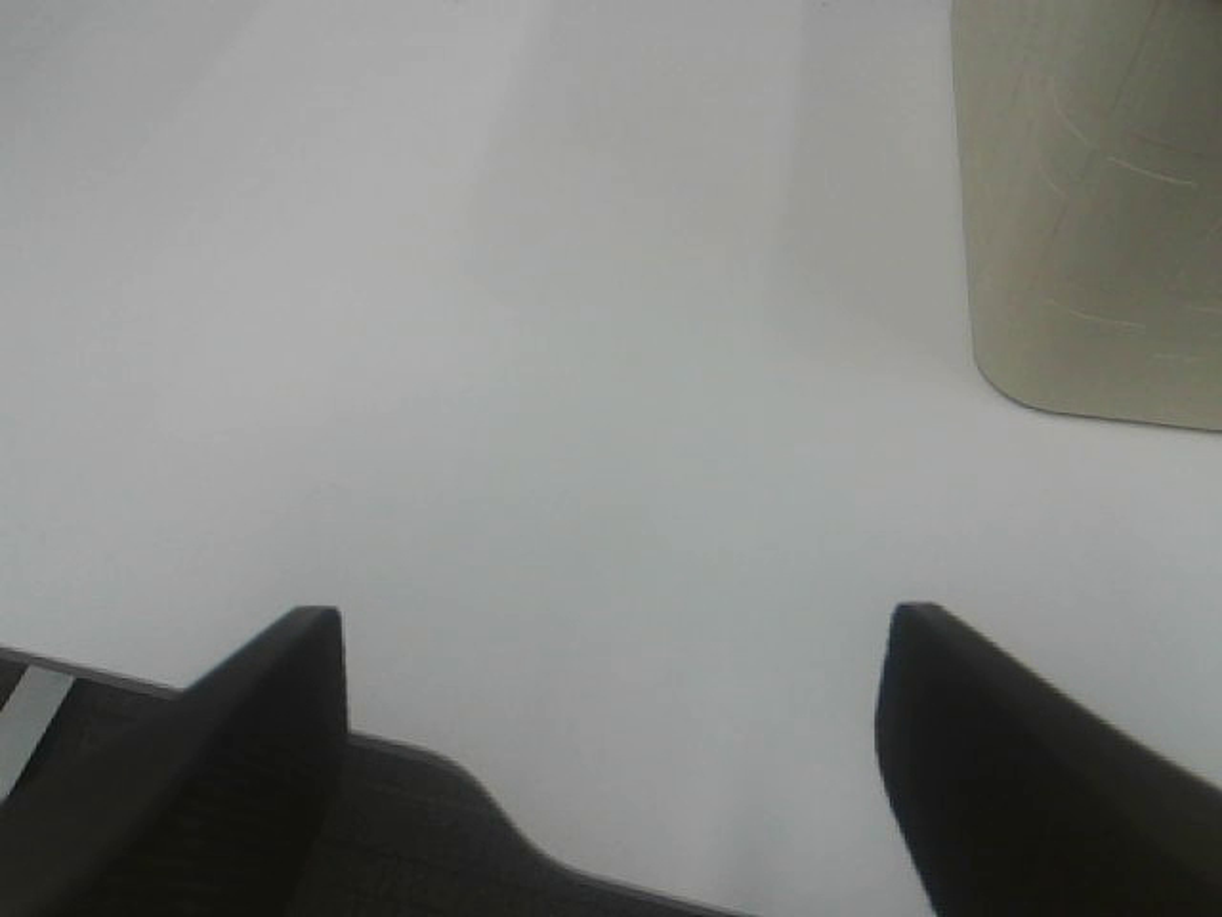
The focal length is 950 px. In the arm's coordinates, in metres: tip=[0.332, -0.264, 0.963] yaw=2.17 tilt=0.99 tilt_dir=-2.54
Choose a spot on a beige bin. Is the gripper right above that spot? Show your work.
Beige bin: pixel (1089, 211)
Going straight down, the gripper lands: below the picture
Gap right in the picture ~ 0.165 m
Gap up in the picture ~ 0.202 m
Picture right, in the arm's axes = (cos(yaw), sin(yaw)) = (cos(2.17), sin(2.17)) = (-0.564, 0.826)
Picture up, in the arm's axes = (-sin(yaw), cos(yaw)) = (-0.826, -0.564)
Move = gap right * picture right + gap up * picture up = 0.165 * (-0.564, 0.826) + 0.202 * (-0.826, -0.564) = (-0.260, 0.022) m
Target = tip + move = (0.332, -0.264) + (-0.260, 0.022) = (0.072, -0.242) m
Distance to move = sqrt((-0.260)**2 + 0.022**2) = 0.261 m
Lined up (within 0.02 m)? 0.261 >= 0.02, so no
